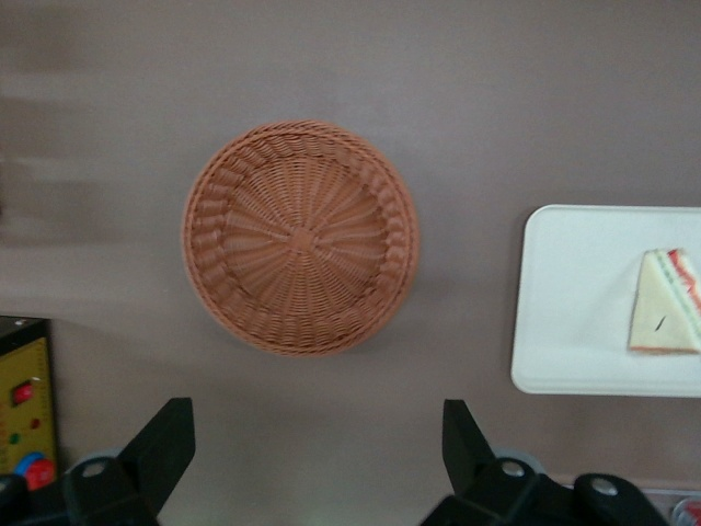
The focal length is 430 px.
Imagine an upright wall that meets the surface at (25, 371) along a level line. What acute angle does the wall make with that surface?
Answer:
1°
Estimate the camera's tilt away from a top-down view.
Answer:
10°
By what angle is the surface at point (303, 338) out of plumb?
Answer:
38°
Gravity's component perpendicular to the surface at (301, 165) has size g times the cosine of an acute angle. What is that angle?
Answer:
7°
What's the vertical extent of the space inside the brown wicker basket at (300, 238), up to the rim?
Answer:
4.8 cm
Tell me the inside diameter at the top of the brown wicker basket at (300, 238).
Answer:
27.4 cm
